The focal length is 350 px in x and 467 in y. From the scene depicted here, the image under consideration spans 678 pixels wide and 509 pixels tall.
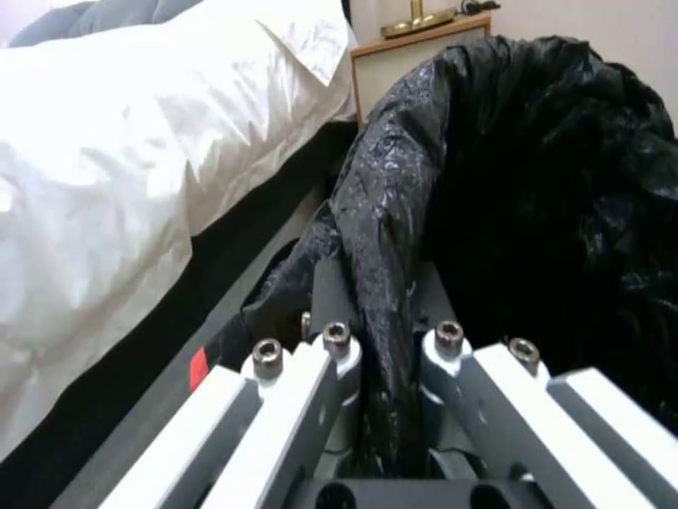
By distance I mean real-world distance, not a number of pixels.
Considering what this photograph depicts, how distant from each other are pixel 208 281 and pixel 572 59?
56.2 cm

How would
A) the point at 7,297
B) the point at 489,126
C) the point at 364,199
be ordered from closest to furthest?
1. the point at 364,199
2. the point at 489,126
3. the point at 7,297

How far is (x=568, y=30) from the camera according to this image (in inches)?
42.41

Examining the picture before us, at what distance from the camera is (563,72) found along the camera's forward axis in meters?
0.17

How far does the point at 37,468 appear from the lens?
363 mm

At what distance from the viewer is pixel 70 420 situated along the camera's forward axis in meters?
0.39

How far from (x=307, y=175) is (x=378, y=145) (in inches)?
32.95

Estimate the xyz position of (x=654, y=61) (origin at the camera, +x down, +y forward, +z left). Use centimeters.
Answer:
(-43.3, 103.1, -95.3)

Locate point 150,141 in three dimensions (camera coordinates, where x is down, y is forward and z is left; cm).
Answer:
(-10.8, 44.4, 24.4)

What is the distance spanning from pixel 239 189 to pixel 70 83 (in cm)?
28.2

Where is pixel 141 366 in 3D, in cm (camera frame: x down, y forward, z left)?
(11.9, 47.8, 27.6)

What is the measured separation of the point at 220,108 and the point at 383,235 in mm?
545

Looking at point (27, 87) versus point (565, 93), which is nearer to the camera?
point (565, 93)

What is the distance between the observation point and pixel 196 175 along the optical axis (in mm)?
505

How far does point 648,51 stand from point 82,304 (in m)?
1.46

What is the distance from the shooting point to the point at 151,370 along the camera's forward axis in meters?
0.49

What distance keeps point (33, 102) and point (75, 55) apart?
0.08 meters

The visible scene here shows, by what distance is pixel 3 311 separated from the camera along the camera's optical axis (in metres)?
0.31

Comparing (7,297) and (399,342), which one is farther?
(7,297)

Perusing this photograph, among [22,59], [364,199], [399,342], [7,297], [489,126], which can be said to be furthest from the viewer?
[22,59]

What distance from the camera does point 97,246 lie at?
0.38 metres

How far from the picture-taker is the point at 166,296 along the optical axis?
0.51m
